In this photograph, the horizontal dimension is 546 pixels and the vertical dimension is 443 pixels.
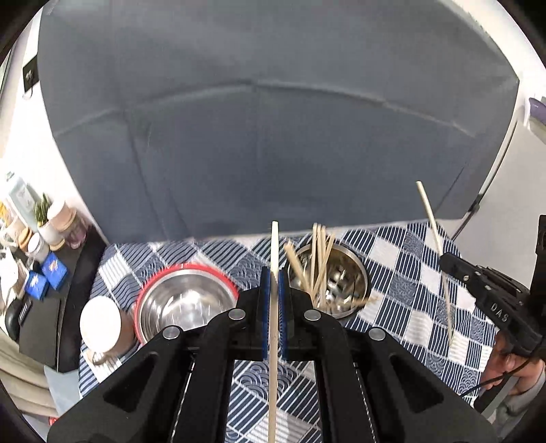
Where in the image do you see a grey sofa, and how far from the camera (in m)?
(273, 136), 0.295 m

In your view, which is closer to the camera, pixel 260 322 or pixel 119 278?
pixel 260 322

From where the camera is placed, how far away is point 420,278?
394 mm

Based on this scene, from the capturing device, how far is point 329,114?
0.276 m

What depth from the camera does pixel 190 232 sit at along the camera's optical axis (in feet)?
1.387

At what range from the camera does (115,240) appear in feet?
1.333

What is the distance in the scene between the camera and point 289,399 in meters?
0.241

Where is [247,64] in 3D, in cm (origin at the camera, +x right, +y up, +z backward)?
(-3.1, 20.2, -21.0)

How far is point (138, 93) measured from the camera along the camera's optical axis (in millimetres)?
205

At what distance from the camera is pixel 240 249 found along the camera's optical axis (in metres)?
0.437

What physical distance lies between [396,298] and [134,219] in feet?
1.896

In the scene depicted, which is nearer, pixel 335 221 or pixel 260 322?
pixel 260 322

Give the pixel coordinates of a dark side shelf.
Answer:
[61, 307]

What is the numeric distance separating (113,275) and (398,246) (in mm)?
684

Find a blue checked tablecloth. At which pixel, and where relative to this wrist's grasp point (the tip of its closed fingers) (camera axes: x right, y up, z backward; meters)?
[410, 259], offset (0.344, -0.056, -0.305)

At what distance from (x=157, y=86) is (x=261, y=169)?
212 mm

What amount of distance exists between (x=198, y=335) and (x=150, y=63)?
30.4cm

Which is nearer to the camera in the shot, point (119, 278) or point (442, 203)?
point (119, 278)

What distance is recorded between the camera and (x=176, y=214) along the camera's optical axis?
0.380 meters

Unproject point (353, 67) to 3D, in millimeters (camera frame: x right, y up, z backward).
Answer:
(115, 221, -221)
